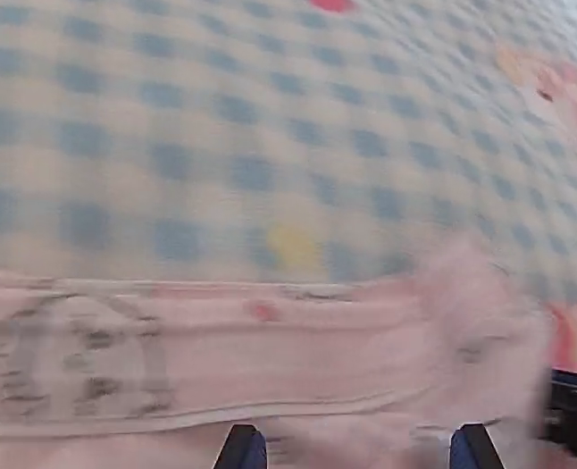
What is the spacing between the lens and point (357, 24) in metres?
0.30

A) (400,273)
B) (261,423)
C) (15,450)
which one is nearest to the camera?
(15,450)

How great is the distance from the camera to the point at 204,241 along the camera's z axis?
0.17m

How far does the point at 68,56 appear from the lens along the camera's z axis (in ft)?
0.60

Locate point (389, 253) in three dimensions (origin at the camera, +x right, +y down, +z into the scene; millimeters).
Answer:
(39, 7, 208)

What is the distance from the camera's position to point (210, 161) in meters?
0.19

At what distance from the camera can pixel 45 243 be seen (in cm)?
14.5

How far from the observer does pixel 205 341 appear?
0.15m

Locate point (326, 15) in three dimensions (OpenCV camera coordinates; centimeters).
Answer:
(1.8, -12.1, 28.6)

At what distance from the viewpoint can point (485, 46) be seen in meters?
0.39

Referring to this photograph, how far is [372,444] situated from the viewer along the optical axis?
14.7cm

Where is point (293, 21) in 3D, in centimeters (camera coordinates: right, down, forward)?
(0.0, -10.8, 26.6)

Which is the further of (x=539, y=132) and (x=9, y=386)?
(x=539, y=132)

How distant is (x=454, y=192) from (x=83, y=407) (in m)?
0.19

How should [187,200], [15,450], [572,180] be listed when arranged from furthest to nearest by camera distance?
[572,180] > [187,200] > [15,450]

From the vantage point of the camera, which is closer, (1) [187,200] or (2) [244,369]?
(2) [244,369]

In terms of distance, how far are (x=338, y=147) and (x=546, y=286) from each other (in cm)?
12.8

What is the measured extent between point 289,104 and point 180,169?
6.6 centimetres

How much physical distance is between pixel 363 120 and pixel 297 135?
1.68 inches

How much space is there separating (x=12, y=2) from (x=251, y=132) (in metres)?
0.11

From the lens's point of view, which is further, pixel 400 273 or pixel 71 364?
pixel 400 273

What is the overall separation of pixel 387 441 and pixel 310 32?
0.20 meters

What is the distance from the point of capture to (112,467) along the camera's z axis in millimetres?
121
